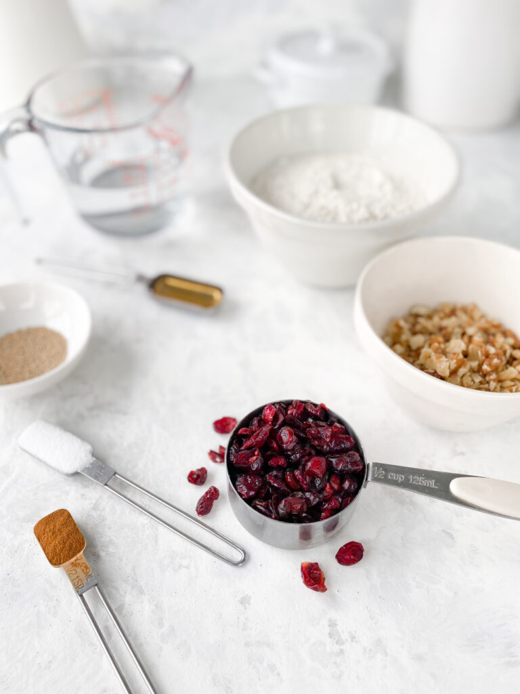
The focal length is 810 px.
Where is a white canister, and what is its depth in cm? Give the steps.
Pixel: (326, 67)
Endpoints: (257, 73), (392, 62)
Apparent span = sqrt((392 - 257)^2 + (73 - 62)^2) = 135 px
True span ≈ 10.4 cm
Distance = focal length * true span / apparent span = 810 * 10.4 / 135 = 62.4 cm
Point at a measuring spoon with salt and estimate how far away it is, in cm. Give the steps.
Pixel: (89, 465)
Endpoints: (24, 430), (244, 559)
Apparent span = sqrt((244 - 24)^2 + (559 - 430)^2) = 255 px
True span ≈ 13.4 cm
Distance = focal length * true span / apparent span = 810 * 13.4 / 255 = 42.6 cm
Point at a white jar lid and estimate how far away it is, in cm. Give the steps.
Pixel: (330, 53)
Endpoints: (267, 54), (388, 53)
Apparent span = sqrt((388 - 267)^2 + (54 - 53)^2) = 121 px
True span ≈ 9.3 cm
Distance = focal length * true span / apparent span = 810 * 9.3 / 121 = 62.3 cm
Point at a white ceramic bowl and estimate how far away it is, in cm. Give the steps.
Pixel: (340, 135)
Endpoints: (238, 202), (457, 160)
Apparent span = sqrt((457 - 238)^2 + (202 - 160)^2) = 223 px
True span ≈ 14.1 cm
Distance = focal length * true span / apparent span = 810 * 14.1 / 223 = 51.2 cm
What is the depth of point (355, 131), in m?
0.547
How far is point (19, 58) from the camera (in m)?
0.603
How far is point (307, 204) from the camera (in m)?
0.492
